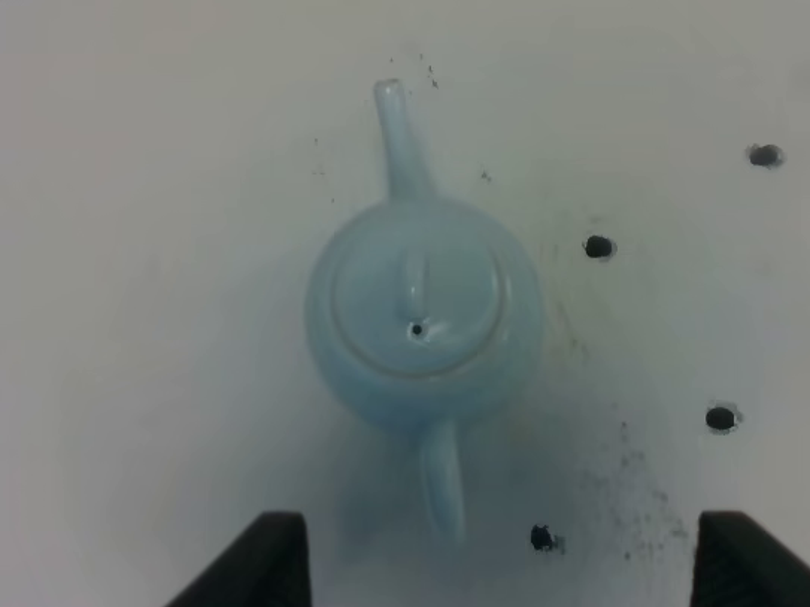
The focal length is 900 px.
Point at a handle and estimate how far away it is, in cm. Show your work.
Position in the image: (443, 488)
Edges: (424, 484), (461, 480)
Apparent size = sqrt((461 - 424)**2 + (484 - 480)**2) = 37 px
True size ~ 1.2 cm
Distance from the camera = focal length * true size / apparent size = 900 * 1.2 / 37 = 29.2 cm
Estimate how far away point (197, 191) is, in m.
0.334
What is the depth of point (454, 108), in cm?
33.5
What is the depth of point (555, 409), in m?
0.305
